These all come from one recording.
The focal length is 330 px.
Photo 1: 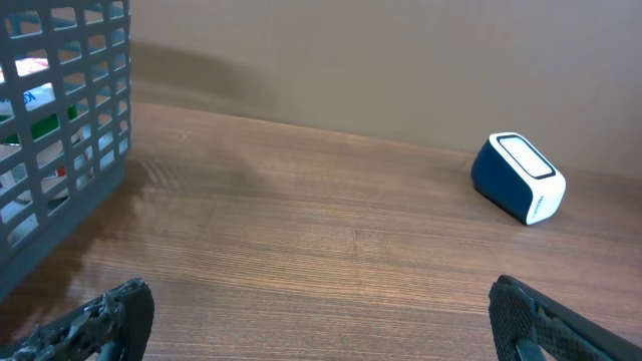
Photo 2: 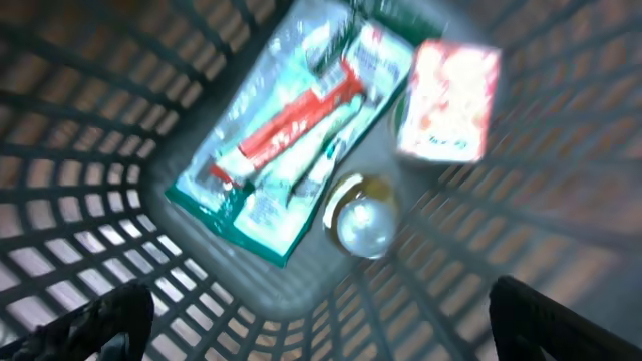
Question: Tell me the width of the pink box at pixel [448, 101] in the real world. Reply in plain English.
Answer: Probably around 2.2 in.

